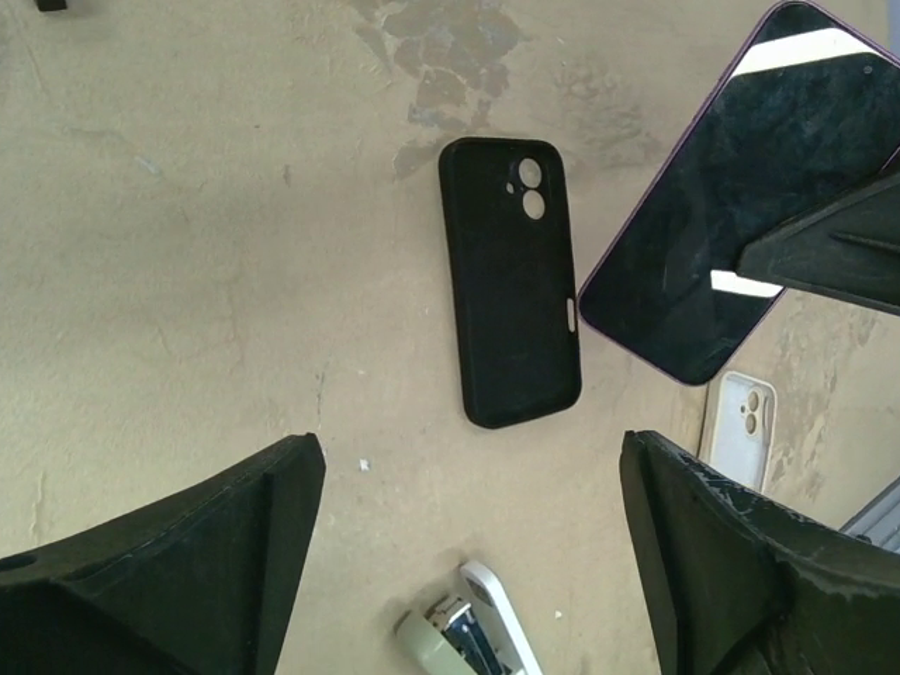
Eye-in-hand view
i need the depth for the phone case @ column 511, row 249 roughly 12.9 in
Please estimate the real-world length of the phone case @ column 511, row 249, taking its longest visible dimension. roughly 6.0 in
